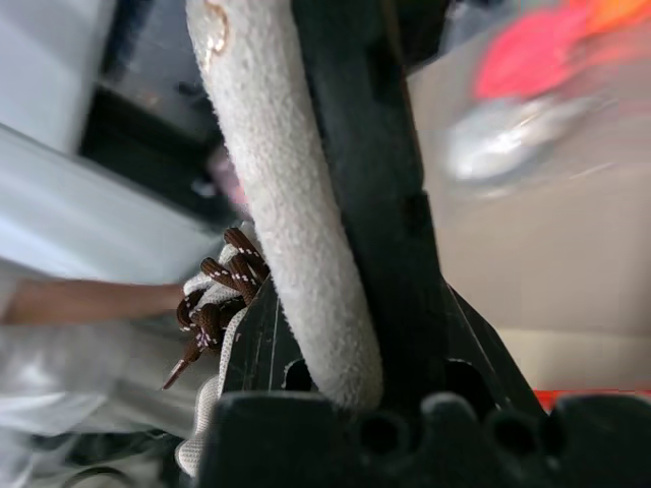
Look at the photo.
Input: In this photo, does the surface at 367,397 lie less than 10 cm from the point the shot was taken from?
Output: Yep.
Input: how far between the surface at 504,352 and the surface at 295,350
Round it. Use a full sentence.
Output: In the real scene, the surface at 504,352 and the surface at 295,350 are separated by 3 cm, point to point.
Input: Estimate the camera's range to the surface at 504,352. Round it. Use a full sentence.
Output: The surface at 504,352 lies at roughly 7 cm from the camera.
